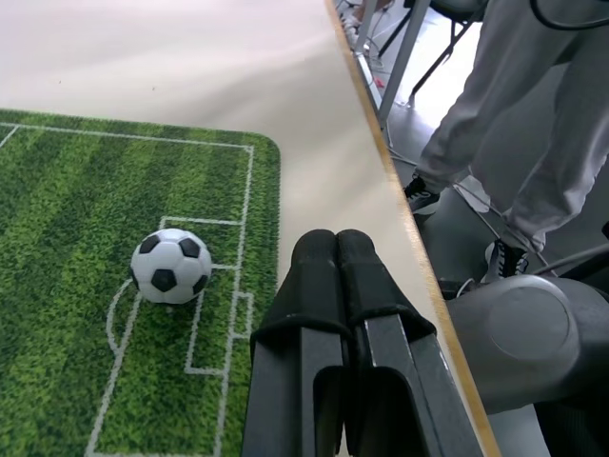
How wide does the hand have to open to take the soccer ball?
0.024 metres.
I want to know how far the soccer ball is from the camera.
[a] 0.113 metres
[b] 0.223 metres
[a] 0.113 metres
